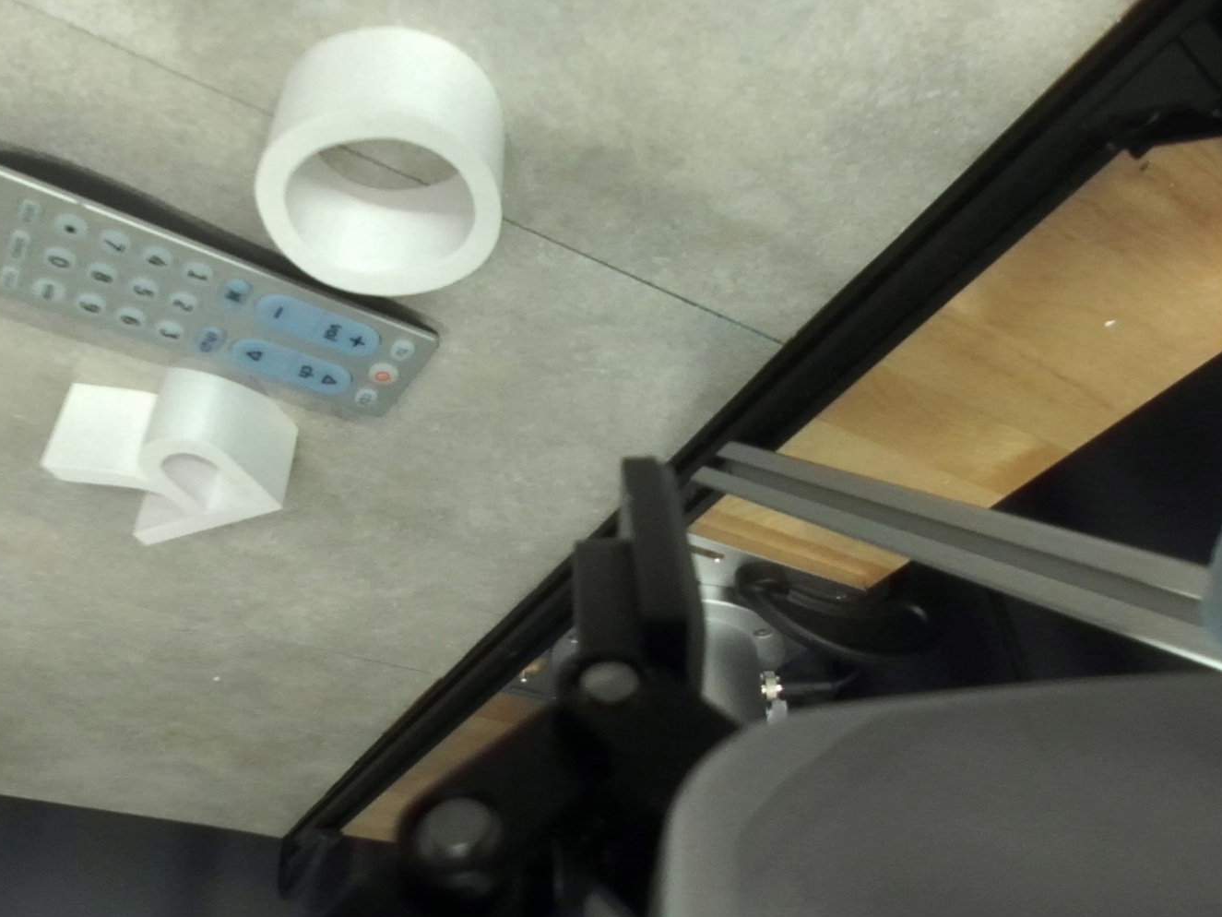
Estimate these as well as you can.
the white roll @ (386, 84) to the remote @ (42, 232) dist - 116mm
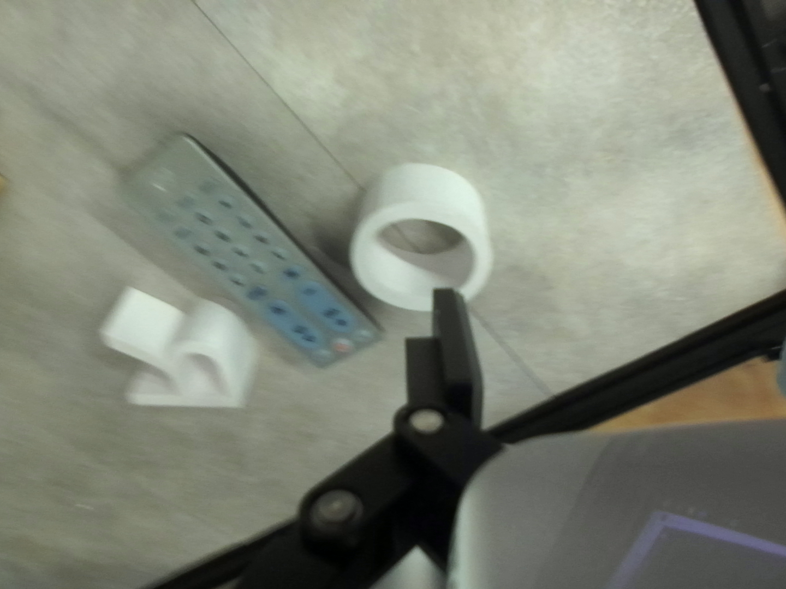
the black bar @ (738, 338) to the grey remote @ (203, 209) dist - 298mm
